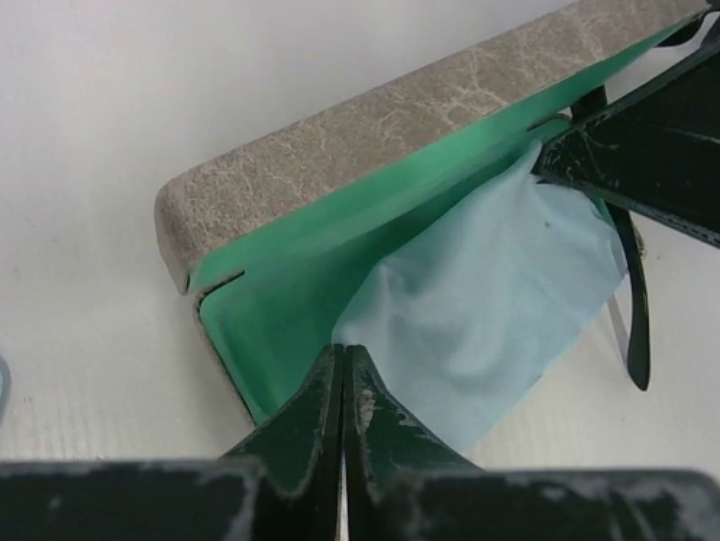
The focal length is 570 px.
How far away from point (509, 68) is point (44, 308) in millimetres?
149

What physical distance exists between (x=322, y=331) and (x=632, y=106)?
4.59 inches

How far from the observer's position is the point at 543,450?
206mm

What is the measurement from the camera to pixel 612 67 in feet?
0.549

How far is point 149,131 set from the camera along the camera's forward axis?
18.9 centimetres

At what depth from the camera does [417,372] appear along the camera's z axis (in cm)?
17.3

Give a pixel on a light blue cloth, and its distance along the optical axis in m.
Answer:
(488,300), 0.181 m

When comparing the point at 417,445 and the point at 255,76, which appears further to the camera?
the point at 255,76

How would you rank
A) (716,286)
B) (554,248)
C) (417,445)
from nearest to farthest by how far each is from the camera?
(417,445)
(554,248)
(716,286)

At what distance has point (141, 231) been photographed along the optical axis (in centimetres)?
18.2

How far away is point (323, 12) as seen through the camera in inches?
8.52

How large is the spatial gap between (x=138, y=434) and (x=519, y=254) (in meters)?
0.133

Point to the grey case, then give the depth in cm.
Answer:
(416, 112), 12.8 cm

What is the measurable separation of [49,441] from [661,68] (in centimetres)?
28.5

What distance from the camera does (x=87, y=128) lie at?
0.603 feet

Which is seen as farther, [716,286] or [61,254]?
[716,286]

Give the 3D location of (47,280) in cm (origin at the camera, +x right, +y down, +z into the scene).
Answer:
(-9.6, 0.3, 17.1)

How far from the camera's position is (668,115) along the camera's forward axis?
15.8 centimetres

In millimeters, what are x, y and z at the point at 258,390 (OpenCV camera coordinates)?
(-32, 38, 178)
